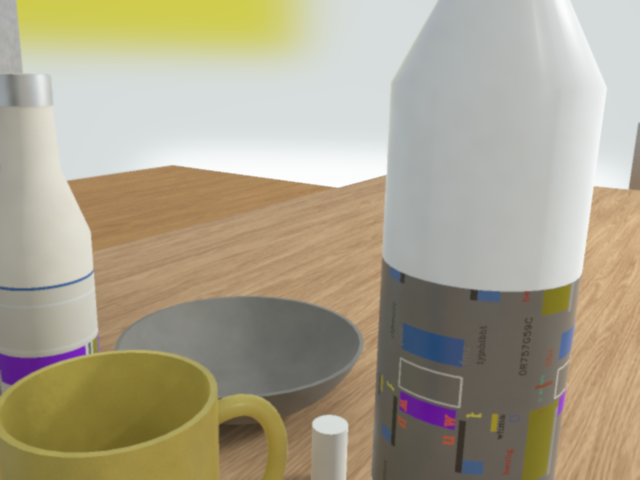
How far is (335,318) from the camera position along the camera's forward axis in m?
0.52

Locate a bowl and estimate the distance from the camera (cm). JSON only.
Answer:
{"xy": [256, 346], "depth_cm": 53.5}

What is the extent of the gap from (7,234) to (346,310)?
0.37 meters

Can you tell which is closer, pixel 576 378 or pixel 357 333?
pixel 357 333

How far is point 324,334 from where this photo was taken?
1.704ft

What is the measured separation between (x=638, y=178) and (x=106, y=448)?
120.90 inches

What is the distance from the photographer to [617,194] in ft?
4.36

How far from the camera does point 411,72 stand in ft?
0.83

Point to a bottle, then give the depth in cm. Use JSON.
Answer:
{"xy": [39, 240], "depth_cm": 35.6}

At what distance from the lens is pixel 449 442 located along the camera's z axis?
270mm

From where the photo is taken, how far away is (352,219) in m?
1.05

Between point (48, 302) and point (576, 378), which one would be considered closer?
point (48, 302)

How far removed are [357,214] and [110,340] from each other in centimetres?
59.2

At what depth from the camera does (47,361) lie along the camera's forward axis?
373 mm

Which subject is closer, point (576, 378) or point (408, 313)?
point (408, 313)

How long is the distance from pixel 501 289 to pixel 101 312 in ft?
1.58

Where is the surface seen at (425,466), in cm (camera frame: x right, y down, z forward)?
(4.6, 9.9, 27.9)

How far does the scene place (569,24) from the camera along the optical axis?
0.797 feet

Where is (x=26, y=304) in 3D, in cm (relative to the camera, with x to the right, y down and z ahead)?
(-16.6, 3.6, 36.1)
